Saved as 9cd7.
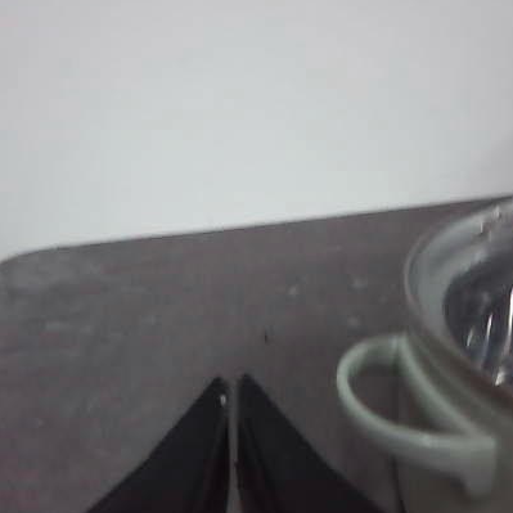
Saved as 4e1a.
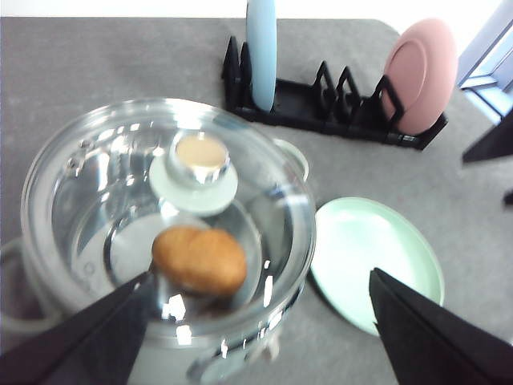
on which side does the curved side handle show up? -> left
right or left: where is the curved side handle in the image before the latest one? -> right
